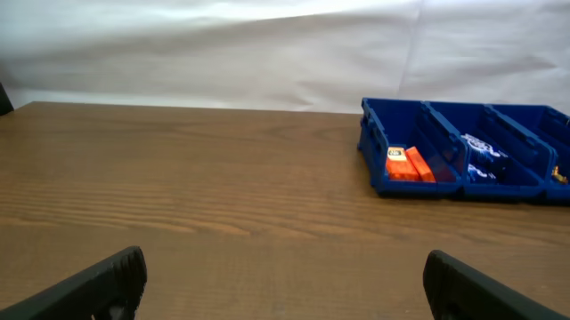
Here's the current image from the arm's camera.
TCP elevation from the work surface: 16.2 centimeters.
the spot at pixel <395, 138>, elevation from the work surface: 1.8 centimeters.
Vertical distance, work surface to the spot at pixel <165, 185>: 0.0 centimeters.
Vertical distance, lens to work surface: 24.5 centimeters.
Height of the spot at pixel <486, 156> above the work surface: 5.1 centimeters.
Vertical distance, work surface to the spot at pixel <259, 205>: 0.0 centimeters.
